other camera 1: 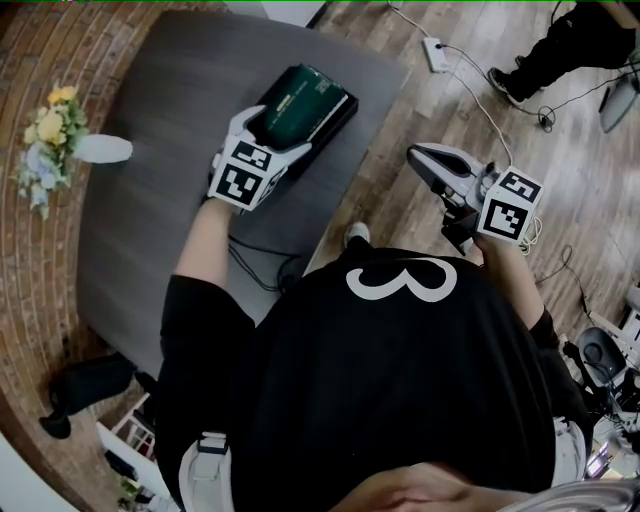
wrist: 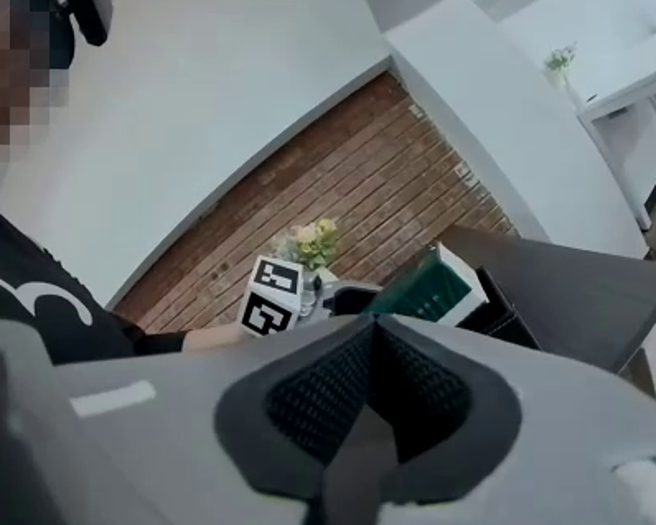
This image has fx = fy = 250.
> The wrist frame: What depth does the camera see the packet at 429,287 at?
approx. 242 millimeters
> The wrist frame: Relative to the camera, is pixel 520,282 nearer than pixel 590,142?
yep
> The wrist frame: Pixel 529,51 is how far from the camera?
approx. 611 millimeters
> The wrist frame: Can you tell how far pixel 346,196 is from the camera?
approx. 925 millimeters
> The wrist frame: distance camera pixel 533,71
approx. 516 millimeters
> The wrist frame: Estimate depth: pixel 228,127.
approx. 820 millimeters
